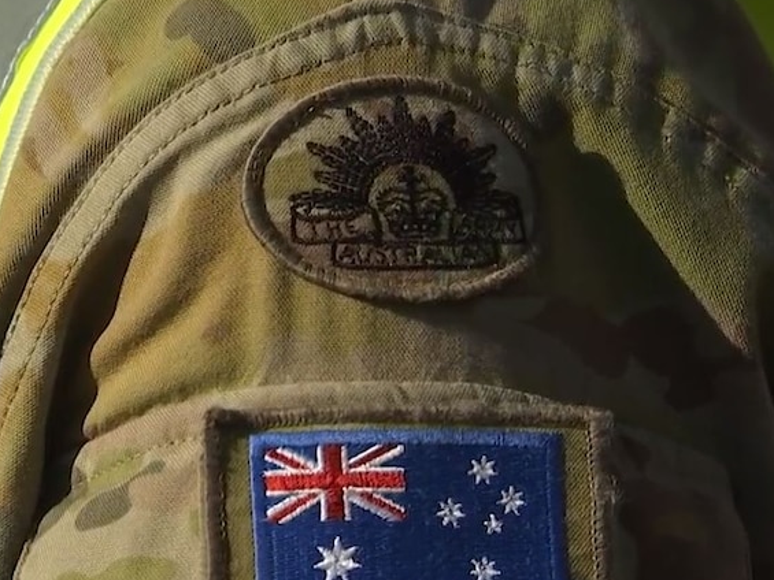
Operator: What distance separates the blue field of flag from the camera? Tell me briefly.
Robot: 388mm, roughly.
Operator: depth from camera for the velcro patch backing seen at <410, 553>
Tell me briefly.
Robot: About 387mm.
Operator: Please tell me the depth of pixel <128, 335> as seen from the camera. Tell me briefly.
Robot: Roughly 411mm.
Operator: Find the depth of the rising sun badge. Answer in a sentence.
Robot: The camera is 398mm from the rising sun badge.
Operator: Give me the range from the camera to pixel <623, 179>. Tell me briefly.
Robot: 415mm from the camera.
